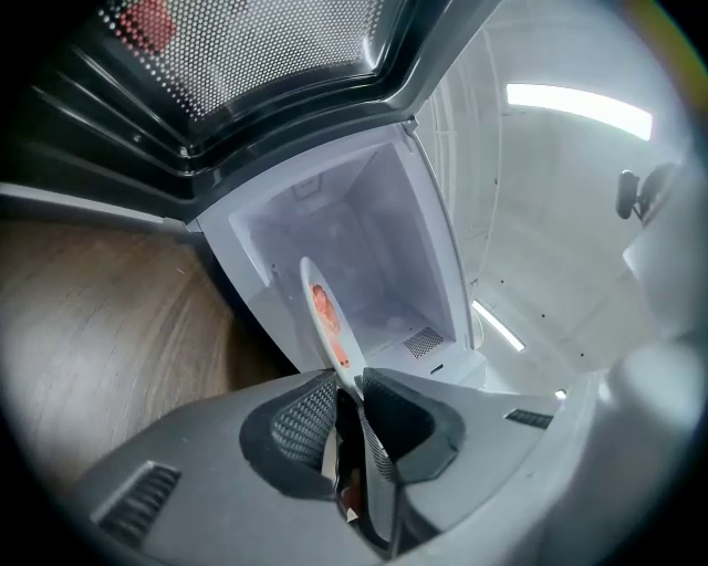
Q: Which is closest to the camera between the spot at pixel column 431, row 196 and the spot at pixel column 490, row 315?
A: The spot at pixel column 431, row 196
Q: Can you see whether the spot at pixel column 267, row 375 or the spot at pixel column 489, row 343 is farther from the camera?
A: The spot at pixel column 489, row 343
Q: Which of the two, the spot at pixel column 455, row 356 or the spot at pixel column 507, row 261, is further from the camera?
A: The spot at pixel column 507, row 261
Q: Could you tell me how far apart the spot at pixel column 507, row 261 and the spot at pixel column 490, row 315 really are, in metres?
A: 1.03 m
Q: Tell me how far into the scene the spot at pixel column 469, row 259 sits, measured from the camera. Measure in metres.
A: 2.79 m
Q: Q: distance between the spot at pixel column 431, row 196 and the spot at pixel column 267, row 375, in metres?
A: 0.25 m
